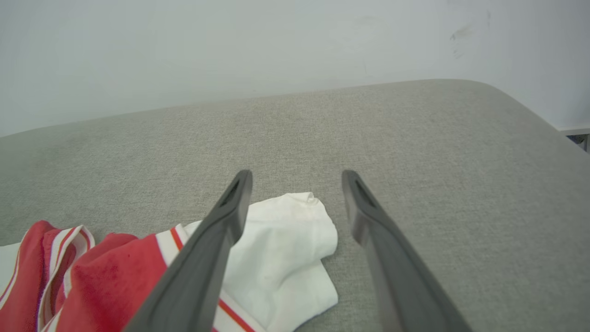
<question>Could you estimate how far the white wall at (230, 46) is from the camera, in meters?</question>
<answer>Looks like 0.497 m.</answer>
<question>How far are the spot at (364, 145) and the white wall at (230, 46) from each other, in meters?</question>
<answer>Just about 0.405 m.</answer>
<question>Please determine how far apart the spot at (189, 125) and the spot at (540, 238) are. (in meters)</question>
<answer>Best guess: 0.415 m.</answer>
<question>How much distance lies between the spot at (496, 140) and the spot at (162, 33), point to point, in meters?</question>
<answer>About 0.622 m.</answer>
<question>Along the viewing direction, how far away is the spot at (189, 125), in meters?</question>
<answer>Maybe 0.343 m.</answer>
